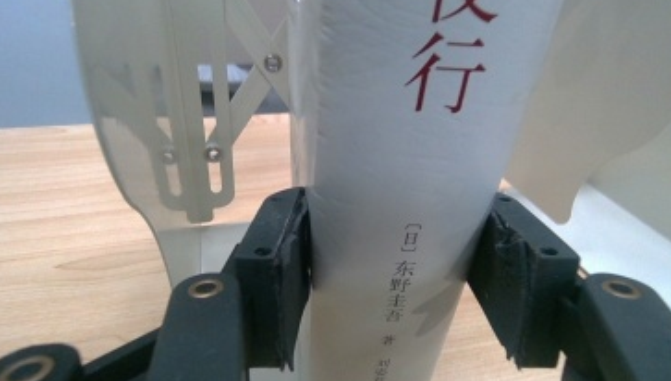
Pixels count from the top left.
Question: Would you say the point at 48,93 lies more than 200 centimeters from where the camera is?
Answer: No

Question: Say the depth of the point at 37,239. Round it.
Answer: 23 centimeters

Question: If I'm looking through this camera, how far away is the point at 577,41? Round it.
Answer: 21 centimeters

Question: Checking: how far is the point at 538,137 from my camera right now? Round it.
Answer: 24 centimeters

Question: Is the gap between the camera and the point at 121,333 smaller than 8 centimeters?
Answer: No

